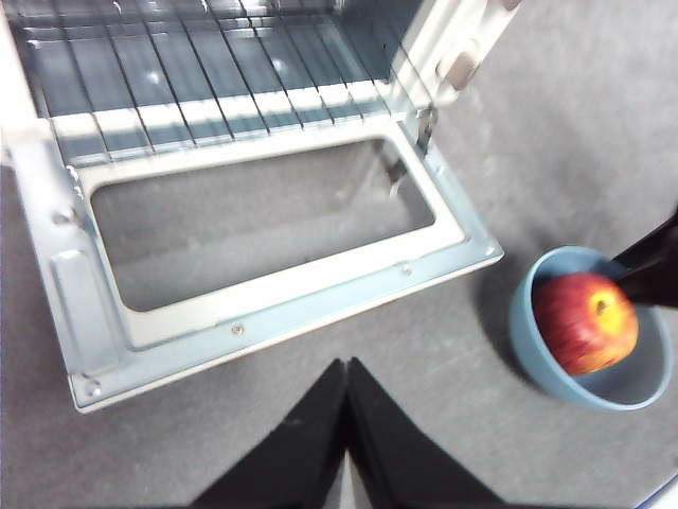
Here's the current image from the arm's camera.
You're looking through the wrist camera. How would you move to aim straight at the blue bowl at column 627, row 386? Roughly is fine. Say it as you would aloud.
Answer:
right by twenty centimetres, down by fourteen centimetres
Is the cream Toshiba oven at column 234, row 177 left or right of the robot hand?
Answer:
left
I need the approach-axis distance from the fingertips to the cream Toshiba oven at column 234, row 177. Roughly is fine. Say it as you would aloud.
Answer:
twenty-seven centimetres
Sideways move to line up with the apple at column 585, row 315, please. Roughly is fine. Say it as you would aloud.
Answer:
right by seventeen centimetres
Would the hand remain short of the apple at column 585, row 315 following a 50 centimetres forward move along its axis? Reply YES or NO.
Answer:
NO
